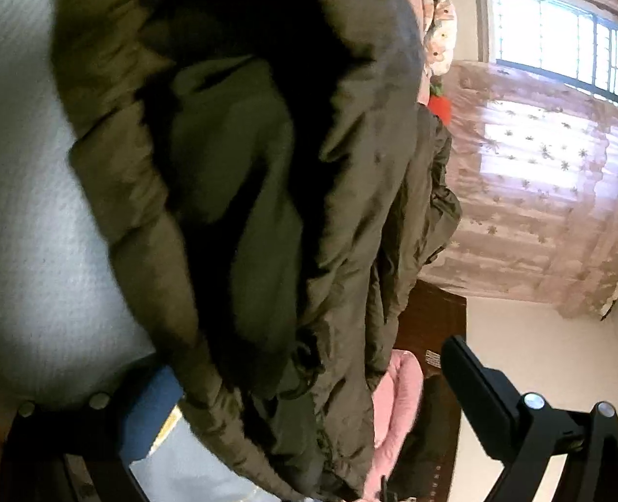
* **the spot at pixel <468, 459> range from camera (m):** 1.199
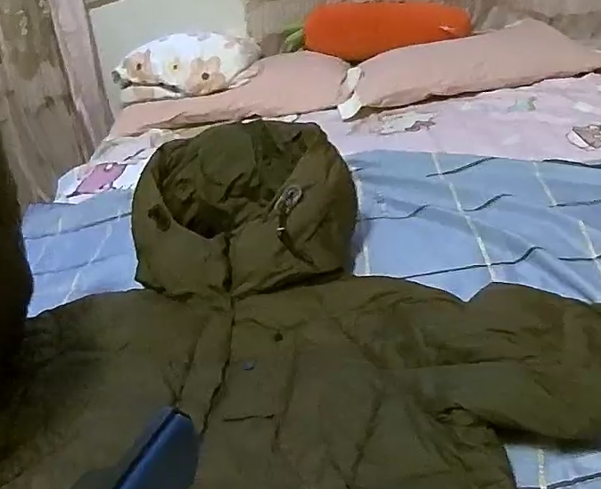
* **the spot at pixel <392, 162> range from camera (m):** 0.975
